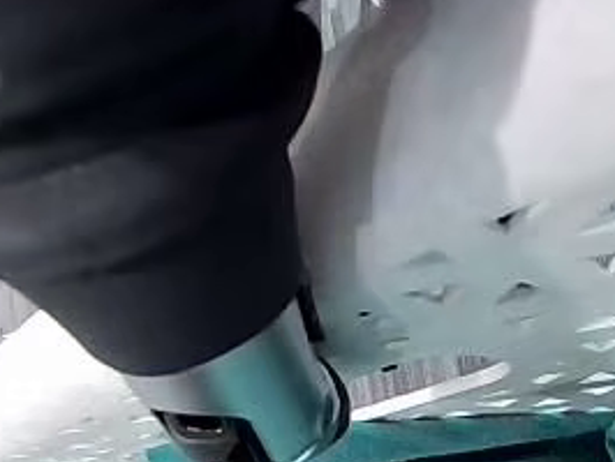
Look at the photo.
pixel (366, 12) camera depth - 8 cm
greater camera distance (pixel (350, 373), pixel (593, 273)) - pixel (350, 373)
depth to pixel (82, 410) - 14 cm
3D distance between pixel (82, 410) and pixel (366, 12) - 10 cm
pixel (463, 215) range from camera - 7 cm
range to pixel (149, 209) - 6 cm
camera range to pixel (426, 47) - 7 cm
